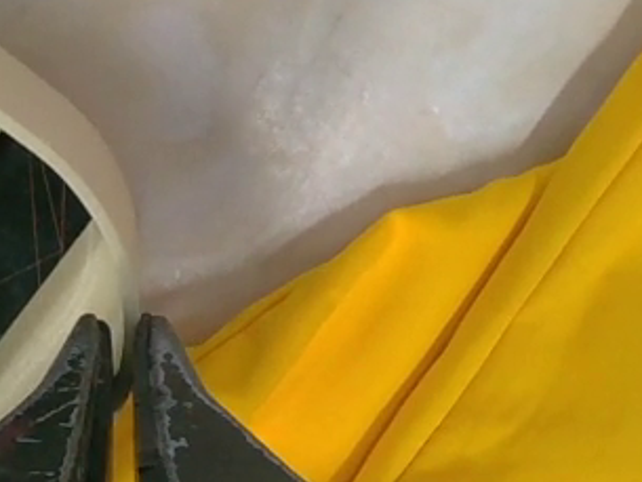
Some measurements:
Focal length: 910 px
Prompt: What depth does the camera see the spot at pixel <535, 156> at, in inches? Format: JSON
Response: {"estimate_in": 7.4}

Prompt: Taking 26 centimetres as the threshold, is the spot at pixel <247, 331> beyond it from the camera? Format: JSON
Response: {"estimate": false}

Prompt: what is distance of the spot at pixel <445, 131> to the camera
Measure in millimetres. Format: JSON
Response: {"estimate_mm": 184}

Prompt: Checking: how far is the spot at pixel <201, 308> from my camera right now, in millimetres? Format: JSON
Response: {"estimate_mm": 188}

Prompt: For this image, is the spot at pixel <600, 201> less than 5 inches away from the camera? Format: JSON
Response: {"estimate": false}

